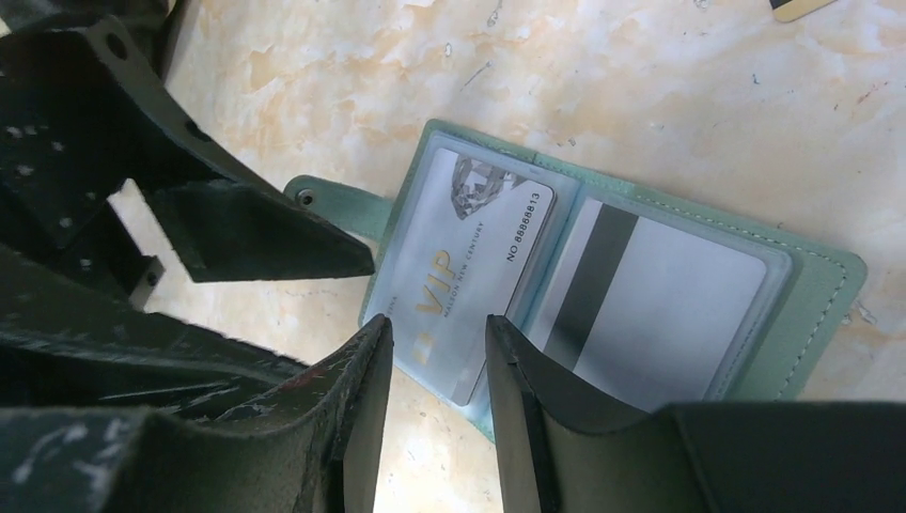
If a hook dragged the wallet at (674, 298) horizontally until it lined up with the picture's centre, would it move left or right?
A) left
B) right
Answer: A
A scanner reads this picture one horizontal line at a time, beginning with the top line. Which of the thin credit card at (482, 207) or the wallet at (674, 298) does it reach first?
A) the thin credit card
B) the wallet
Answer: A
If a printer prints this photo starting from its top edge, which of the wallet at (674, 298) or the thin credit card at (482, 207) gets printed first?
A) the wallet
B) the thin credit card
Answer: B
